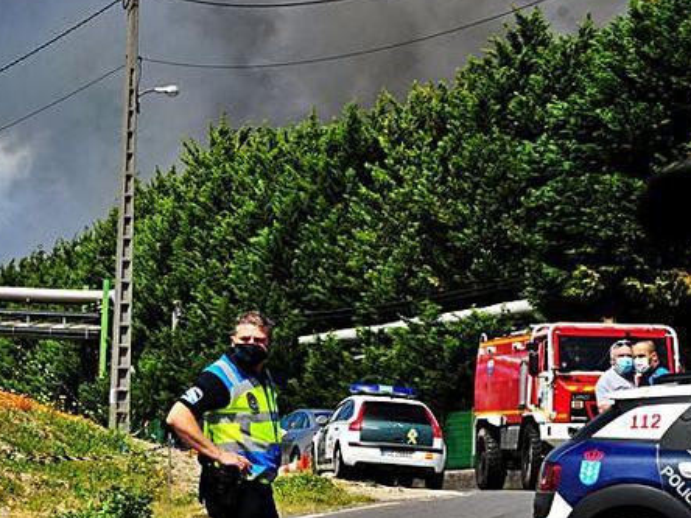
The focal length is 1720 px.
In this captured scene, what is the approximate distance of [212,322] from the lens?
56.7 m

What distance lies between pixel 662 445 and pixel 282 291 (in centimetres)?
4390

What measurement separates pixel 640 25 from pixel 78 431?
1458 cm

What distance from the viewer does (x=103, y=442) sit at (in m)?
28.8

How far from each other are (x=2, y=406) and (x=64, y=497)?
469cm

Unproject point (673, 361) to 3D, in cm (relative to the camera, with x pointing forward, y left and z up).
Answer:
(2719, -521, -163)

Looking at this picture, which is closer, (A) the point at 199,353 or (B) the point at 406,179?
(B) the point at 406,179

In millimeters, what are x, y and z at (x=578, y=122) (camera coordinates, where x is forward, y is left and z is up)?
(36027, -4892, 2880)

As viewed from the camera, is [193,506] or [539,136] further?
[539,136]

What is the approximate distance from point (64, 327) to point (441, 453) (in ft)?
146

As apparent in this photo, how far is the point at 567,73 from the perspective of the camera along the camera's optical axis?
4270 centimetres

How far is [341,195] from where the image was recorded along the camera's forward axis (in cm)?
5485

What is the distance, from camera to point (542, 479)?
11.4 meters

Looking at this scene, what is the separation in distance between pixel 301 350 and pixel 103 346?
1690cm

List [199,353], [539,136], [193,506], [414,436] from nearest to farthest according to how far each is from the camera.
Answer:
[193,506]
[414,436]
[539,136]
[199,353]

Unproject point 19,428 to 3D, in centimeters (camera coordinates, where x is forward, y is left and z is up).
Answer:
(2687, 506, -264)

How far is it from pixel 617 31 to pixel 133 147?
34.3ft

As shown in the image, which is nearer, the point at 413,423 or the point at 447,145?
the point at 413,423

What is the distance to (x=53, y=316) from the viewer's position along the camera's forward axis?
77.1 meters

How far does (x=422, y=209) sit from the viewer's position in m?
46.7

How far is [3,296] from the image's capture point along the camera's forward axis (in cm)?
6965

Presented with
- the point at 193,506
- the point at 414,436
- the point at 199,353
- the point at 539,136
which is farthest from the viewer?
the point at 199,353

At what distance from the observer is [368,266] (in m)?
50.7
